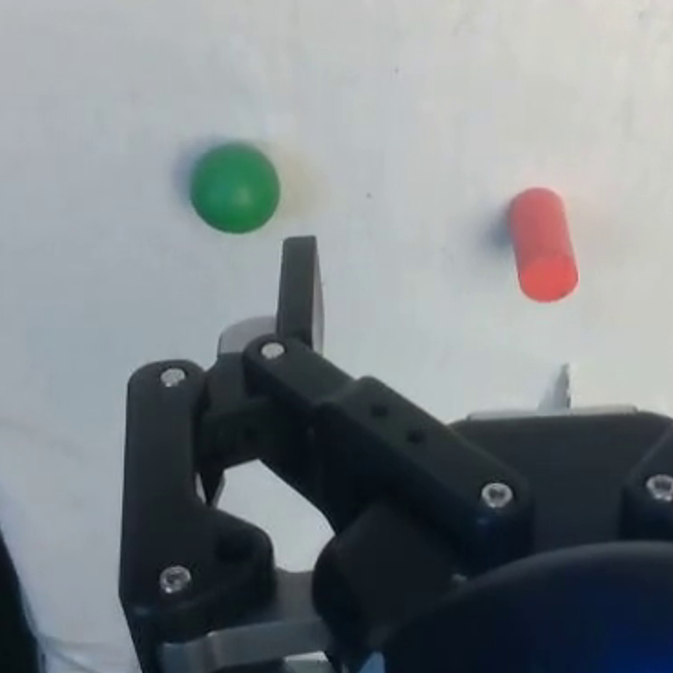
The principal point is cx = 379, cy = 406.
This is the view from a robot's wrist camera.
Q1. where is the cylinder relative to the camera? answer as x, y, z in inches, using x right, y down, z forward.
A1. 3.1, -3.1, 21.2

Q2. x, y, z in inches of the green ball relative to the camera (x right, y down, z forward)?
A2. -2.7, -4.1, 20.9

